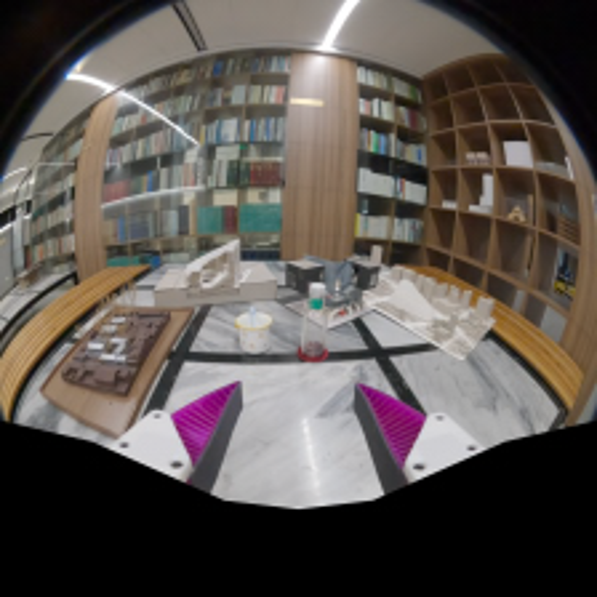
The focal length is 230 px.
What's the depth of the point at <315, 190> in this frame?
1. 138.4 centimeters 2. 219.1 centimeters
2.
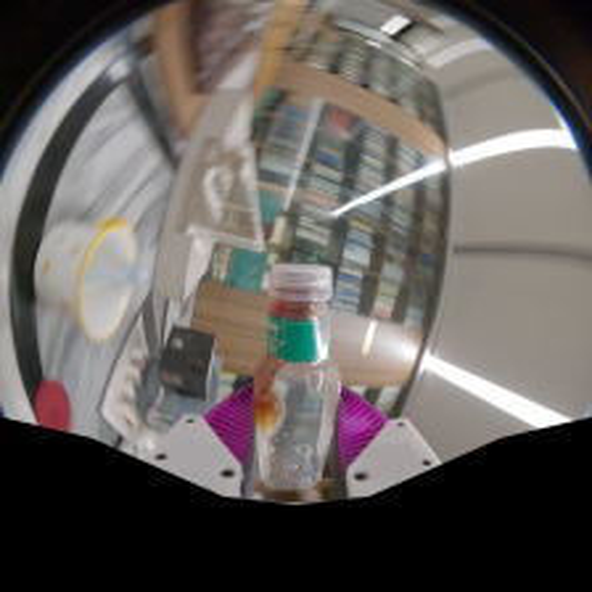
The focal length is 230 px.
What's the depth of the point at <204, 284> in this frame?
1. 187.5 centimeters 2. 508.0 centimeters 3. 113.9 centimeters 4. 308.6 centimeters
1.
